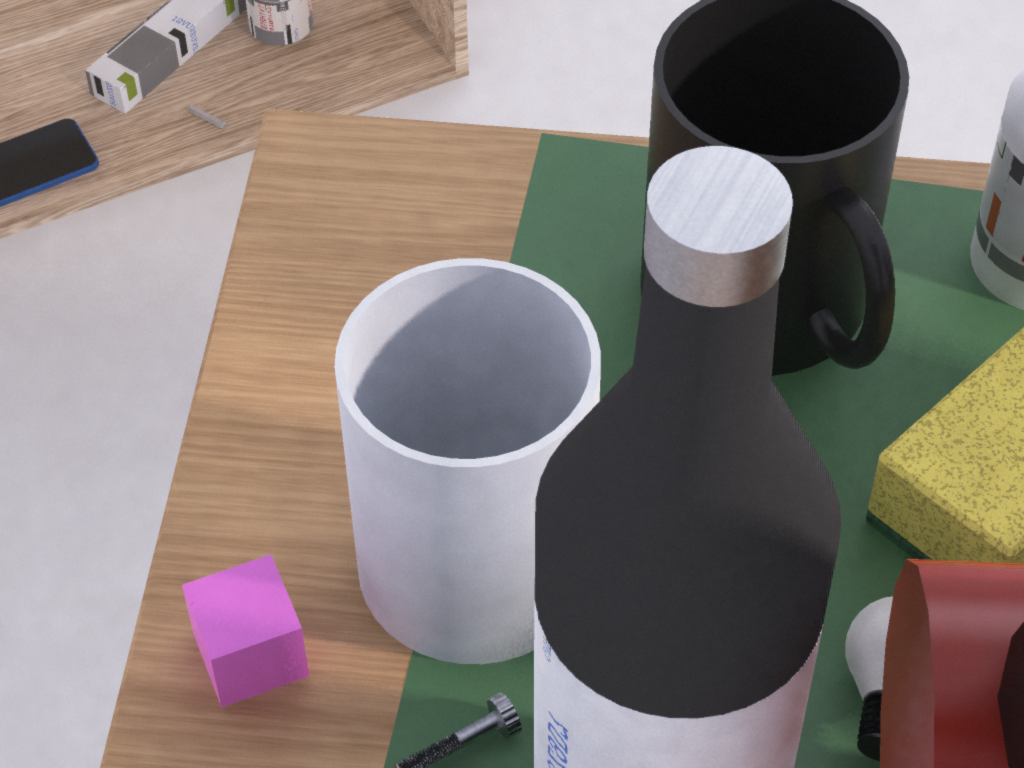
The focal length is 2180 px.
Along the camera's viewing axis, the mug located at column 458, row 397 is 741 millimetres out.
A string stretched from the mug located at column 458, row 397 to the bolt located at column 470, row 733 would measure 115 millimetres.
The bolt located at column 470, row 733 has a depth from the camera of 702 millimetres.
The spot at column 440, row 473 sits 643 millimetres from the camera.
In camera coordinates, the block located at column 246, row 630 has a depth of 702 millimetres.
